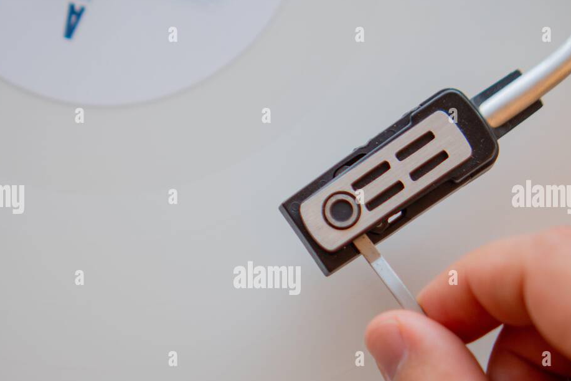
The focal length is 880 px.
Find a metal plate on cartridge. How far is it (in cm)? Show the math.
Pixel: (388, 178)
Opposite edges: (310, 234), (459, 130)
Apparent size = sqrt((459 - 310)^2 + (234 - 130)^2) = 182 px
True size ≈ 4.2 cm
Distance from the camera = focal length * true size / apparent size = 880 * 4.2 / 182 = 20.3 cm
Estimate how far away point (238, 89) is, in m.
0.235
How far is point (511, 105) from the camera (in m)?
0.203
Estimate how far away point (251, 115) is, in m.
0.233
